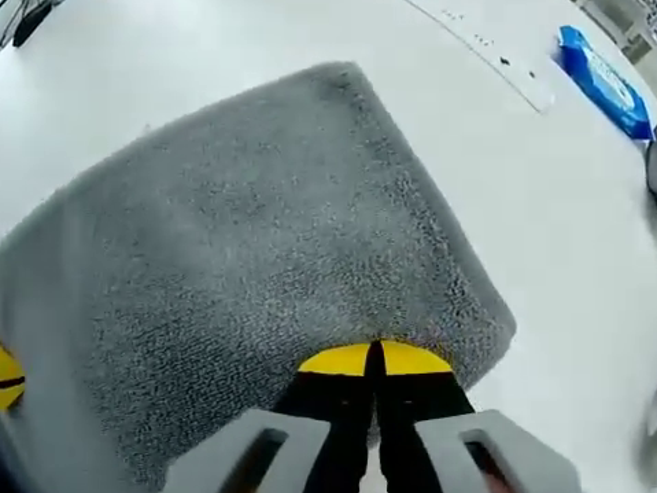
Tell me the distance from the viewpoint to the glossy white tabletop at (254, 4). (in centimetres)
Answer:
17.4 cm
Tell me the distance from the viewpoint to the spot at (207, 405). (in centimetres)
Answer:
10.9 cm
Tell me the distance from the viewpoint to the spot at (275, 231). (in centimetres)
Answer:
13.0 cm
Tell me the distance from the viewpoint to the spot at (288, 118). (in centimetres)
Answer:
14.7 cm
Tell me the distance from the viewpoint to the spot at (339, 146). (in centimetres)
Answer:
14.5 cm
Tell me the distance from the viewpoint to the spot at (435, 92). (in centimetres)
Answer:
16.5 cm
